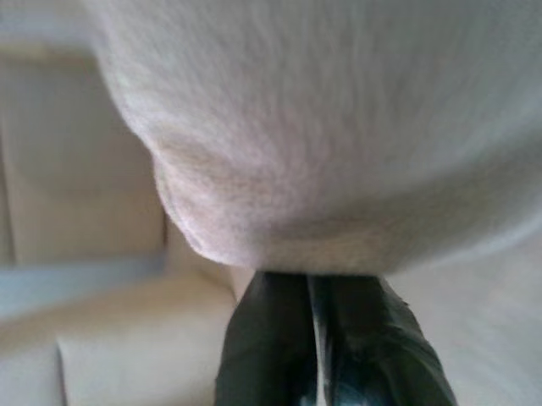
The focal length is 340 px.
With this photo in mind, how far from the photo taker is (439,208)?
2.40 inches

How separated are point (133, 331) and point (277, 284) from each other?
2.575 ft

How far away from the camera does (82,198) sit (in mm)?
879

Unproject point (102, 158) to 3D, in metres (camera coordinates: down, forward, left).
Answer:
(-0.124, 0.881, 0.438)

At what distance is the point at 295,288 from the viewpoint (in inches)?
2.34

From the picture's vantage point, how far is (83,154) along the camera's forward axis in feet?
2.826

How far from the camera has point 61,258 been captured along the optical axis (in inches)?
34.97

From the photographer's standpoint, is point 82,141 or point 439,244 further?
point 82,141

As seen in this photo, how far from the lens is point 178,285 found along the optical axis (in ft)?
2.710

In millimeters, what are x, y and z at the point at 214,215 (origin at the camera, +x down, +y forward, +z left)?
(2, 63, 10)

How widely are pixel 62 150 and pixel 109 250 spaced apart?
29.2cm

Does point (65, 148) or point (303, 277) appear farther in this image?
point (65, 148)

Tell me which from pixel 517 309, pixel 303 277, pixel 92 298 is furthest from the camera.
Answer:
pixel 92 298

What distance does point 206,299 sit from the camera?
802 mm

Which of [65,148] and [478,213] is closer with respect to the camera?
[478,213]

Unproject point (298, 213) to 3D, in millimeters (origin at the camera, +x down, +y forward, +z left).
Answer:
(1, 59, -5)

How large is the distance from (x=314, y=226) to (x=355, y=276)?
1.2cm

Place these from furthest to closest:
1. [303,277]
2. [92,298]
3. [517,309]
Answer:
[92,298], [517,309], [303,277]

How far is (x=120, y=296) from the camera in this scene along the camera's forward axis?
779mm

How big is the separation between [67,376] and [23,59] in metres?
0.722

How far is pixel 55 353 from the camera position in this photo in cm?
68.6

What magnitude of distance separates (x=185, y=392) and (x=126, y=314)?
0.784ft
